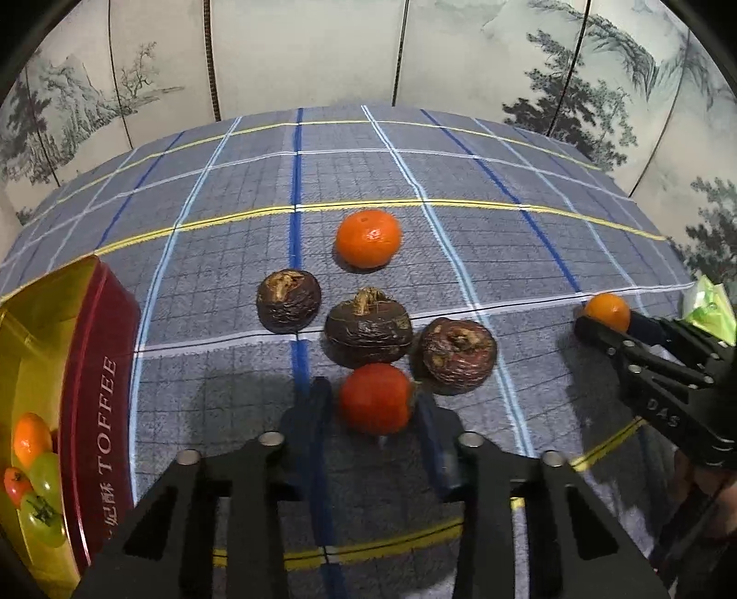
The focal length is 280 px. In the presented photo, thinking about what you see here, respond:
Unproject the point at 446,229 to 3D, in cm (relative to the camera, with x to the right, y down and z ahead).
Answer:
(5.8, -6.3, 20.2)

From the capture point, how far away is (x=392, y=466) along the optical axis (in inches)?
4.33

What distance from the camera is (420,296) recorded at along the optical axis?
163mm

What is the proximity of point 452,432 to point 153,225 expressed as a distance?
0.880ft

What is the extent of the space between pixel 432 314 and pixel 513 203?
0.173 m

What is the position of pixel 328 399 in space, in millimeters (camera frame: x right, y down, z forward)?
(-16, 34, 105)

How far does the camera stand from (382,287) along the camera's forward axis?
16.5 cm

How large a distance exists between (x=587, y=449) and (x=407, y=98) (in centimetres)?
84.9

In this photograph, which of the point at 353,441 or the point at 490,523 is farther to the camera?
the point at 353,441

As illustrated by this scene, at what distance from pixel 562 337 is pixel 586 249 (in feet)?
0.435

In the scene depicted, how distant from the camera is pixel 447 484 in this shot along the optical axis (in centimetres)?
6.4

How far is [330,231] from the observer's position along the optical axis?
190 millimetres

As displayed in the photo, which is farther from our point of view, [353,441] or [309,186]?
[309,186]

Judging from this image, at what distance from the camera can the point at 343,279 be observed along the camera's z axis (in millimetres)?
167

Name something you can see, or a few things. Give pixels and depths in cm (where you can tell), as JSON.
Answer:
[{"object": "loose mandarin", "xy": [369, 237], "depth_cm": 15.2}, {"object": "small red tomato", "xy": [376, 401], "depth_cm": 10.3}, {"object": "red toffee tin", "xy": [97, 369]}]

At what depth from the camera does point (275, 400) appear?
123mm

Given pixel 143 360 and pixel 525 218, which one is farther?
pixel 525 218

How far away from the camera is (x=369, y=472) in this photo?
108 mm
